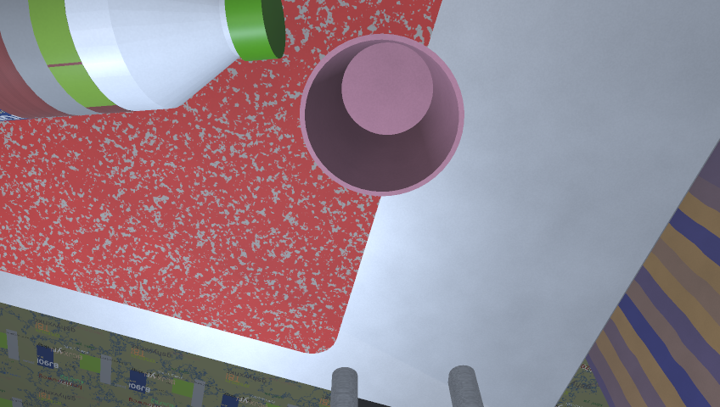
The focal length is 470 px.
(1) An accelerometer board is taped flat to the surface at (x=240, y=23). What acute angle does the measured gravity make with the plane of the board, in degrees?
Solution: 87 degrees
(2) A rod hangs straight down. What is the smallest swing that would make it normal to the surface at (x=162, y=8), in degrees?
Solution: 35 degrees
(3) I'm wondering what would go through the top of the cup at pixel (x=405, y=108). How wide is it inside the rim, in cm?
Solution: 5.2 cm
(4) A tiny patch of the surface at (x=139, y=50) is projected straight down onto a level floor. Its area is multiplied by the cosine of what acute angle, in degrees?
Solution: 32 degrees
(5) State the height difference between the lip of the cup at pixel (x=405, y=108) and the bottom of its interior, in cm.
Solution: 5.5 cm
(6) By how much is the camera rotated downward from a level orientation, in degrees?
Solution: 65 degrees
